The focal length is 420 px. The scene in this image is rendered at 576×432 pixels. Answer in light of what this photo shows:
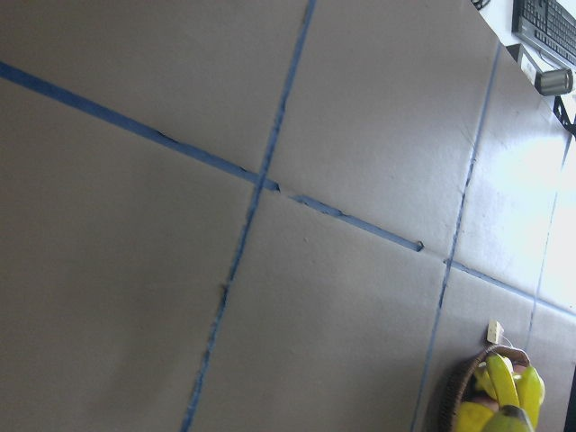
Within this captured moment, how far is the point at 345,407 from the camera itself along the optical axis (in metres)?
0.514

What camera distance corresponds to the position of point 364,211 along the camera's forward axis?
51.4 centimetres

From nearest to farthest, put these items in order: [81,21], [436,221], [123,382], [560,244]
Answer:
[81,21]
[123,382]
[436,221]
[560,244]

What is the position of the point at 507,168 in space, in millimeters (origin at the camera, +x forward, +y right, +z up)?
(760, 398, 90)

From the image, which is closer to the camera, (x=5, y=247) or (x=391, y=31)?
(x=5, y=247)

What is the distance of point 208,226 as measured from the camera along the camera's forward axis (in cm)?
37.7

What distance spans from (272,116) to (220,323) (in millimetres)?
207

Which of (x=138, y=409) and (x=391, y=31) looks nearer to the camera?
(x=138, y=409)

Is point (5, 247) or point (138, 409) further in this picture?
point (138, 409)

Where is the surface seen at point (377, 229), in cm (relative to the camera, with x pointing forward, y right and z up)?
(53.4, 11.4, -1.4)

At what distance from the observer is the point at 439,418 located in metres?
0.665

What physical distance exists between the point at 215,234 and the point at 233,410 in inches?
6.89

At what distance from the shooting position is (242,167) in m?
0.397

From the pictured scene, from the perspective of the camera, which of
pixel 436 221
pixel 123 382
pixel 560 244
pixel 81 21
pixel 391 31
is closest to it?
pixel 81 21

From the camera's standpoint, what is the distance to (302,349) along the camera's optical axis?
0.462 metres

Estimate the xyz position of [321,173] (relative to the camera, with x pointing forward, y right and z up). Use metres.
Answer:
(0.464, 0.037, 0.050)

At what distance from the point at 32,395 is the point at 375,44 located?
1.612 ft

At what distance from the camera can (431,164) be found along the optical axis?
0.603 meters

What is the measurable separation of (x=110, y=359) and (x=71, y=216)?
4.59 inches

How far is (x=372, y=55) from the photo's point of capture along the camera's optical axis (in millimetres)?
506

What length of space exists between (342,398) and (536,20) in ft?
3.153

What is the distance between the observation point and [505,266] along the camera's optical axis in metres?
0.786

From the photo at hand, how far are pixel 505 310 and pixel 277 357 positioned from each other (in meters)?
0.557
